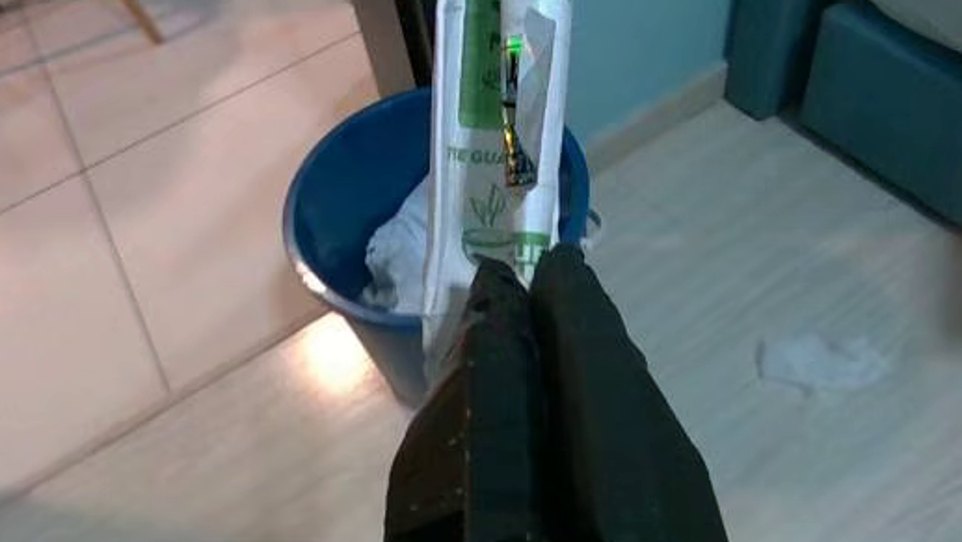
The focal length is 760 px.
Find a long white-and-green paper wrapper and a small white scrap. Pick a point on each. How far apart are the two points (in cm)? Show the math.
Long white-and-green paper wrapper: pixel (505, 25), depth ≈ 12.3 cm
Small white scrap: pixel (823, 358), depth ≈ 83.0 cm
Offset in the image plane ≈ 44.7 cm
Depth offset = 83.0 − 12.3 = 70.7 cm
Total distance = √(offset in the image plane² + depth offset²) = √(44.7² + 70.7²) = 83.6 cm
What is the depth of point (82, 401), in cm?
95.6
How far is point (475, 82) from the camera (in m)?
0.131
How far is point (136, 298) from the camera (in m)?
1.056
